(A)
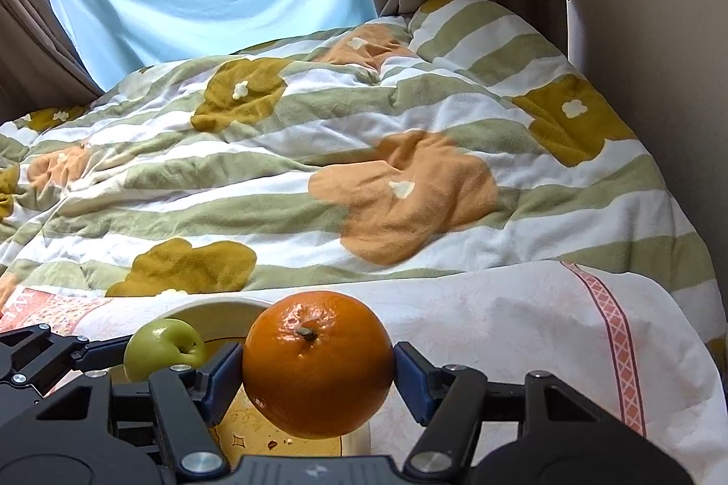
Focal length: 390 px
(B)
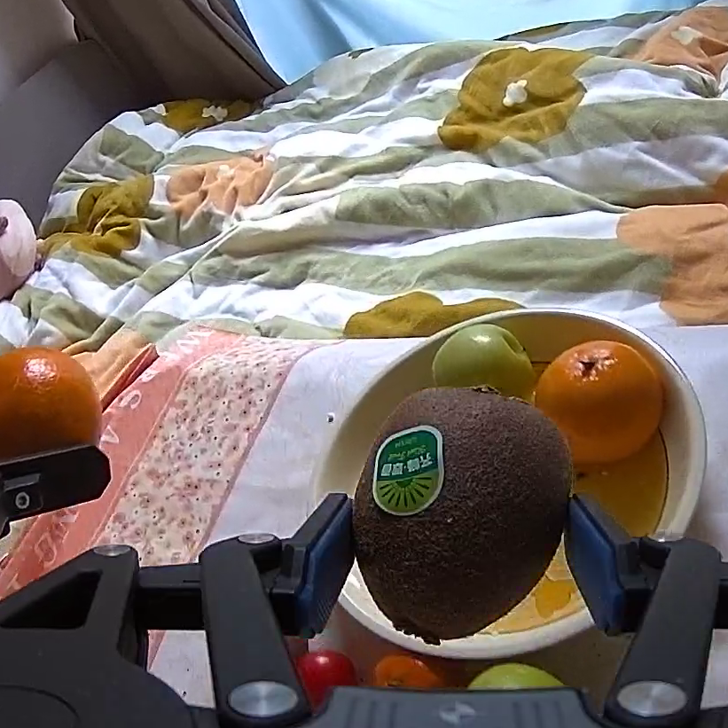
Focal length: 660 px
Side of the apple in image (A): left.
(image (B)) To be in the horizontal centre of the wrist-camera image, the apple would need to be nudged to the left.
